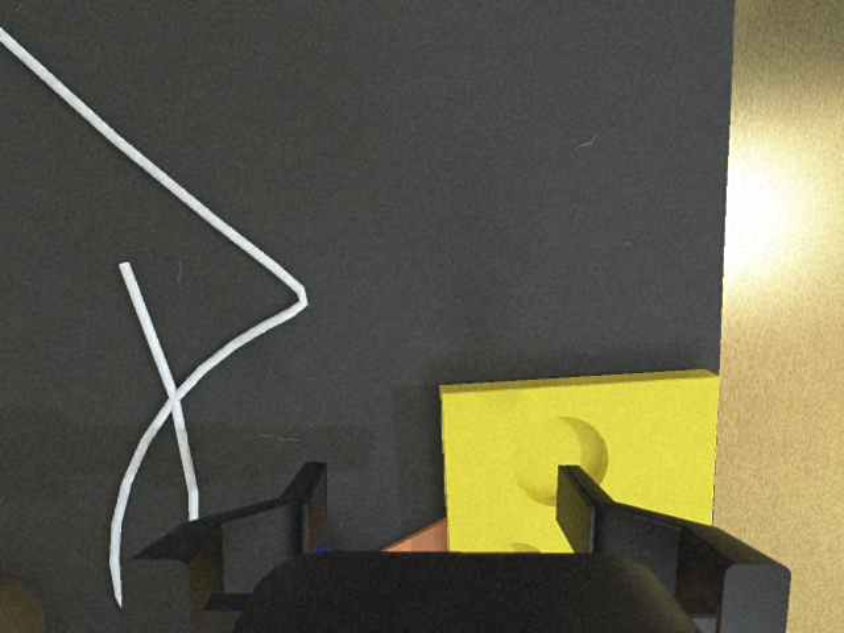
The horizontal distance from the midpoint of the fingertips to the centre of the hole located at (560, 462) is 1.9 inches.
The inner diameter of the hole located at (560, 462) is 1.4 inches.
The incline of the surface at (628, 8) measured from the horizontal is 0°.
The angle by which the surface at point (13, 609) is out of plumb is 18°.
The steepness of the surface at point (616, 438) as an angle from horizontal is 0°.
